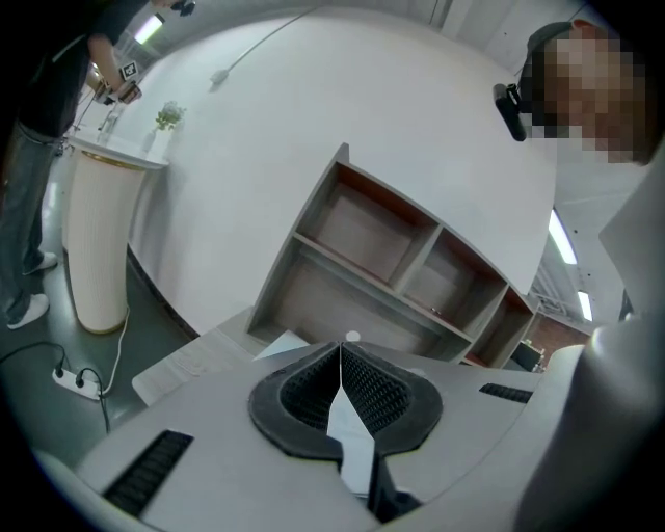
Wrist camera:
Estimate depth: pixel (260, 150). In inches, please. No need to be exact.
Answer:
19 in
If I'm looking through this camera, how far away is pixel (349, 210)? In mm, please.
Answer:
484 mm
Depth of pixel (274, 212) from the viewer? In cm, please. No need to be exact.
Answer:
51 cm
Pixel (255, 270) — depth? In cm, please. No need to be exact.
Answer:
54 cm
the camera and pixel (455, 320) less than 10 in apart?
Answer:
no
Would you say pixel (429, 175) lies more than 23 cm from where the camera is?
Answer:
yes
